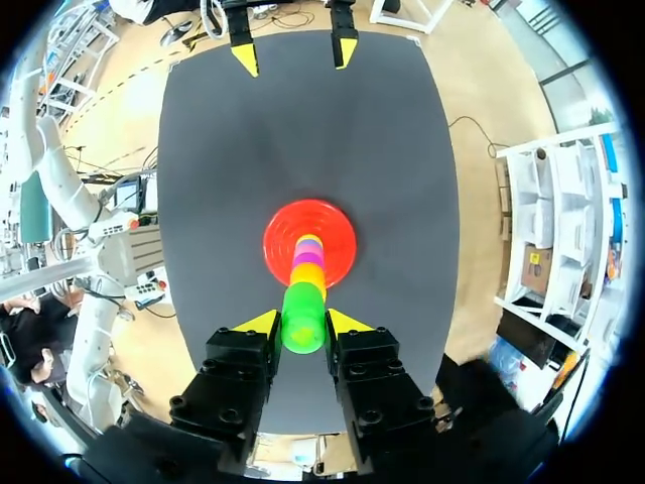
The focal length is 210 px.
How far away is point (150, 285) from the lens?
50.1cm

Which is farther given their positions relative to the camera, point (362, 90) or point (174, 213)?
point (174, 213)

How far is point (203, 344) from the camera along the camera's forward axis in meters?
0.438

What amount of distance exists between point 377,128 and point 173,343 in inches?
65.06

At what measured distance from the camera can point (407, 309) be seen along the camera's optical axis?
0.420 meters

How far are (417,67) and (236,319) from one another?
738 millimetres

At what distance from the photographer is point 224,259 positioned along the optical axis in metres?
0.411

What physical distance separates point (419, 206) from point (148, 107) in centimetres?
197.6

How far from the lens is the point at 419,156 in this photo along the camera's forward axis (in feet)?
1.247

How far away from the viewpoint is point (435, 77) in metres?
0.990

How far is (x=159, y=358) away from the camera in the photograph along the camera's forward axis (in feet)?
3.806

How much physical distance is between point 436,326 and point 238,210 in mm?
531

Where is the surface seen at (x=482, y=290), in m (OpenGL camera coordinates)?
(1.231, -0.396, -1.117)

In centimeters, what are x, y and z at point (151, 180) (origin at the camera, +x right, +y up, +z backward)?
(-83.8, 28.9, -87.4)

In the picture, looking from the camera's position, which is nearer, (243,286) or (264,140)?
(264,140)

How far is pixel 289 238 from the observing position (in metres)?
0.379

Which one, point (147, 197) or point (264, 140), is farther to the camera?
point (147, 197)

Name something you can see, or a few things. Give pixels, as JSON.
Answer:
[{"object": "green cylinder", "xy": [303, 316]}]
